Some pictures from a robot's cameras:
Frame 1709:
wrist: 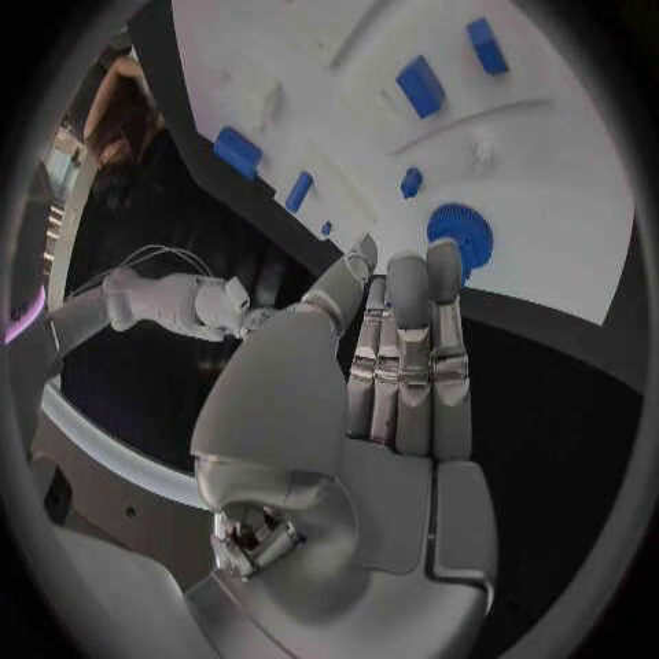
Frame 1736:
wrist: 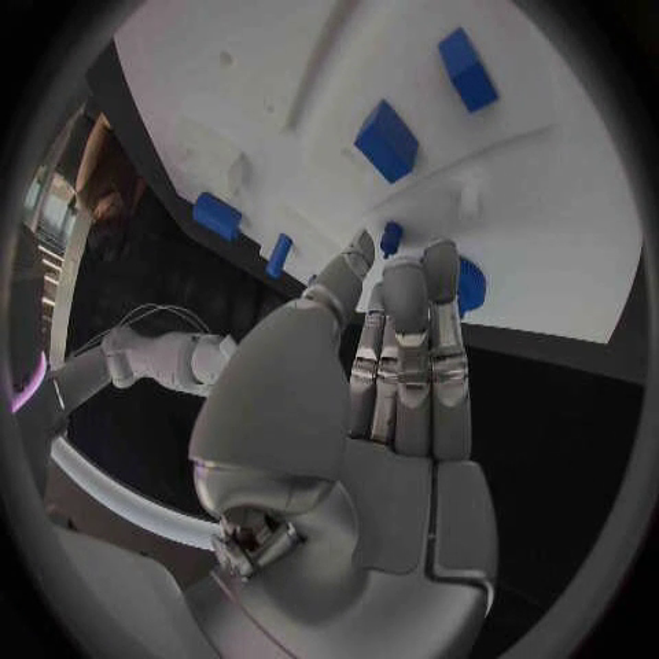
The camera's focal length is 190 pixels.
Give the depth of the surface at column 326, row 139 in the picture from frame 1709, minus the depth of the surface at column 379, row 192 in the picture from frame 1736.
39 mm
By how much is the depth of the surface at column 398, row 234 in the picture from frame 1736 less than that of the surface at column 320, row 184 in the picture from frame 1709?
59 mm
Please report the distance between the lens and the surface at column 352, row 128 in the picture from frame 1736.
65 mm
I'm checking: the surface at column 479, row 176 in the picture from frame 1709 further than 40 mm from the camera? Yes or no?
yes
